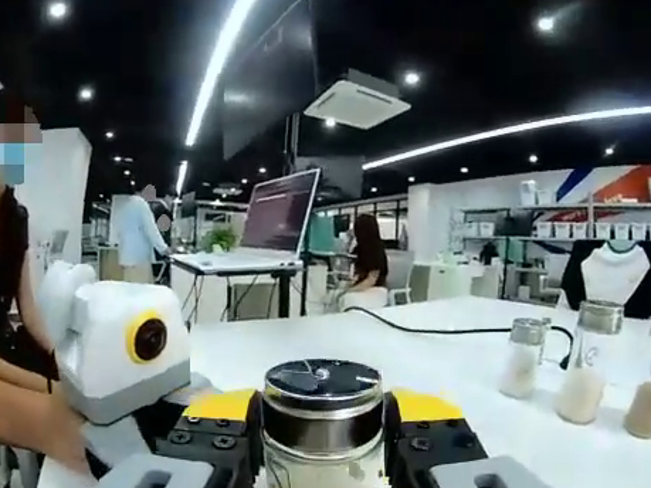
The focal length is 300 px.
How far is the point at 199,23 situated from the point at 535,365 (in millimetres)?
3089

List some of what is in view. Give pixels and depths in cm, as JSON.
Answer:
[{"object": "seasoning bottle", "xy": [322, 464], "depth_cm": 7.9}, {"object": "glossy white table", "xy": [468, 344], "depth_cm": 48.3}]

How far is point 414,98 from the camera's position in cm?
335.7

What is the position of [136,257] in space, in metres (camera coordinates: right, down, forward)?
(-1.746, 0.106, 2.382)

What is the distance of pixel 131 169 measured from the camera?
513.9 cm

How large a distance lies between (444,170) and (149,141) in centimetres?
541.9

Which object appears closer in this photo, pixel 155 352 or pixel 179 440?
pixel 179 440

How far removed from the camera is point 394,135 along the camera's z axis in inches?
176.38

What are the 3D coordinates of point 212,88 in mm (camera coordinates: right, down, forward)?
(-1191, -1660, 2708)

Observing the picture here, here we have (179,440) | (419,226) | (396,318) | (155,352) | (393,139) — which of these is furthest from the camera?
(419,226)

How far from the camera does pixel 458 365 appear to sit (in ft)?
1.25

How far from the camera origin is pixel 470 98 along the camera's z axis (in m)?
3.12

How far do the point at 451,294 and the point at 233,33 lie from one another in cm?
343.3

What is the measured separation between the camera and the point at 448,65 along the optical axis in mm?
2595

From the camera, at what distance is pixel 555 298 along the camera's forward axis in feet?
10.31

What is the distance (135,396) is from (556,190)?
5799 millimetres

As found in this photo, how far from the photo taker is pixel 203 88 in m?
2.68

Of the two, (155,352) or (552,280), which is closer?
(155,352)
